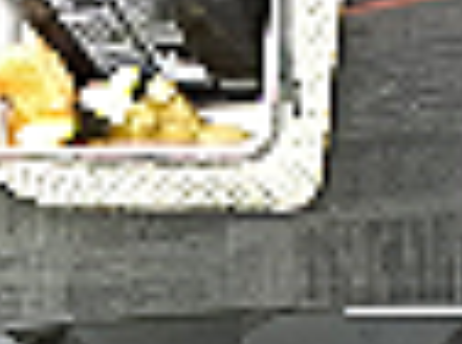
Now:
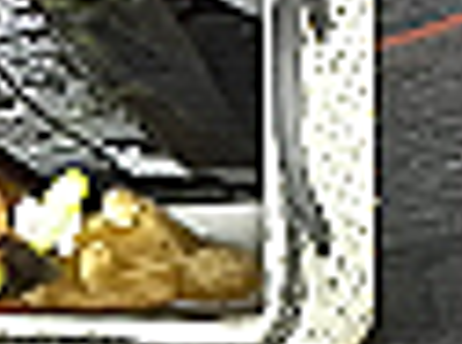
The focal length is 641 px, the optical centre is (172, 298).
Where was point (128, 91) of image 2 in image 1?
[182, 5]
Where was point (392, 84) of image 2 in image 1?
[349, 37]
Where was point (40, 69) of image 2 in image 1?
out of view
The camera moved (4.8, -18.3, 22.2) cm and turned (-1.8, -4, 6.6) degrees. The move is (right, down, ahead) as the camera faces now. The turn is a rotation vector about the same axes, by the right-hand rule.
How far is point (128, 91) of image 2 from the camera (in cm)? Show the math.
Match in image 1: (182, 5)
Lens distortion: small
Corrected for the turn = (182, 5) rotated by (1.8, 4, -6.6) degrees = (192, -22)
Parallax in y = -22 - 91 = -113 px
Pixels from centre = -22 - 298 = -320 px
Depth = (focal length * move down - pixels from centre * move ahead) / parallax = (641 * (-18.3) - (-320) * 22.2) / (-113) = (-11730.3 - (-7104)) / (-113) = -4626.3 / (-113) = 40.9 cm
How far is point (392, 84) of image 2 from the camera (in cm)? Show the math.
Match in image 1: (349, 37)
Lens distortion: small
Corrected for the turn = (349, 37) rotated by (1.8, 4, -6.6) degrees = (367, -14)
Parallax in y = -14 - 84 = -98 px
Pixels from centre = -14 - 298 = -312 px
Depth = (focal length * move down - pixels from centre * move ahead) / parallax = (641 * (-18.3) - (-312) * 22.2) / (-98) = (-11730.3 - (-6926.4)) / (-98) = -4803.9 / (-98) = 49.0 cm
